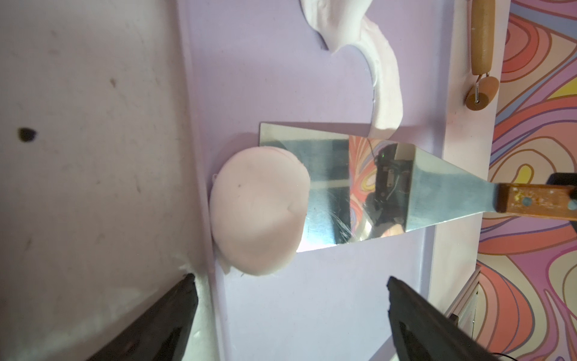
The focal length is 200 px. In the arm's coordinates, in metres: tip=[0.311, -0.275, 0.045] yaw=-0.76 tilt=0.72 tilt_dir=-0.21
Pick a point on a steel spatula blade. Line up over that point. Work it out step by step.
Steel spatula blade: at (359, 188)
Spot straight below the gripper: (258, 263)
Error right in the image: about 0.071 m
Error up in the image: about 0.037 m
Image right, in the arm's axes = (cos(yaw), sin(yaw)) = (cos(-0.76), sin(-0.76)) = (0.725, -0.689)
Image up, in the arm's axes = (-sin(yaw), cos(yaw)) = (0.689, 0.725)
Move = error right * image right + error up * image up = 0.071 * (0.725, -0.689) + 0.037 * (0.689, 0.725) = (0.077, -0.022) m
Goal = tip + move = (0.311, -0.275) + (0.077, -0.022) = (0.388, -0.297) m
Length of the move = sqrt(0.077^2 + (-0.022)^2) = 0.080 m
Already lined up (within 0.02 m)? 0.080 >= 0.02, so no
